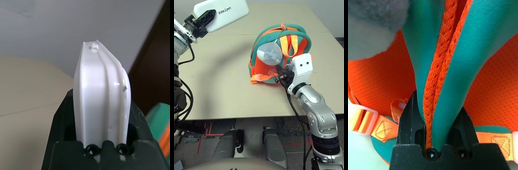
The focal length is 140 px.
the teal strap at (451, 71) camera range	70 mm.
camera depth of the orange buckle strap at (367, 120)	134 mm.
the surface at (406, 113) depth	90 mm.
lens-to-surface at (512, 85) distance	117 mm.
